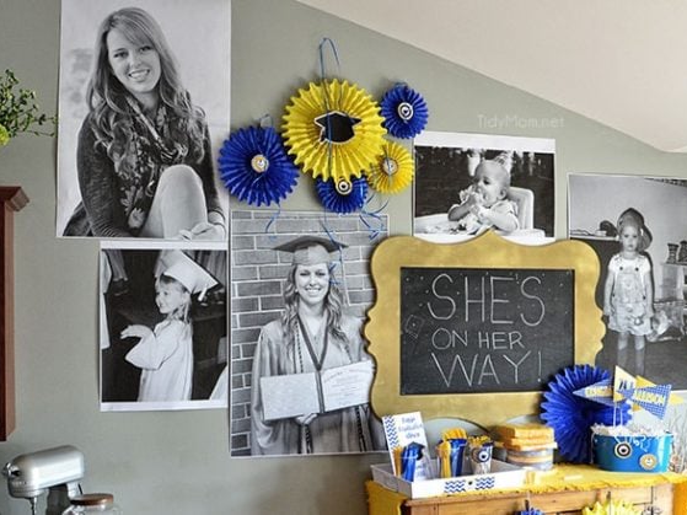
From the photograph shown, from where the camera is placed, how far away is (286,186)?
3723 mm

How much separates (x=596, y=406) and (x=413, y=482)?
0.97m

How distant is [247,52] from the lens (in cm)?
374

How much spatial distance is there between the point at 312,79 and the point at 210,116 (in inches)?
16.8

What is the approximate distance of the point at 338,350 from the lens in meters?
3.81

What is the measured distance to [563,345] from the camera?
4.08 meters

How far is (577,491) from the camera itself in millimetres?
3695

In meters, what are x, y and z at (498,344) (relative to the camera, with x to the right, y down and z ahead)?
(0.62, 0.35, 4.01)

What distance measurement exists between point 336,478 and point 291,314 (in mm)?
651

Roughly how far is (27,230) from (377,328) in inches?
52.8

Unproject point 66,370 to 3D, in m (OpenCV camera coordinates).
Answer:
(-0.97, 0.40, 3.51)

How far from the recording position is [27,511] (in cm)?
342

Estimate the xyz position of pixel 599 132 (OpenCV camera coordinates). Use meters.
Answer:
(1.07, -0.53, 4.18)

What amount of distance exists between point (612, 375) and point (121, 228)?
6.80ft

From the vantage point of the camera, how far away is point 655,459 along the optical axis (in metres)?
3.88

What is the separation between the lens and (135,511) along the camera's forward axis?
3.55 m

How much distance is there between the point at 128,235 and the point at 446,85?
4.57 ft

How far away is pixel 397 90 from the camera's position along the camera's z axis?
12.7 ft
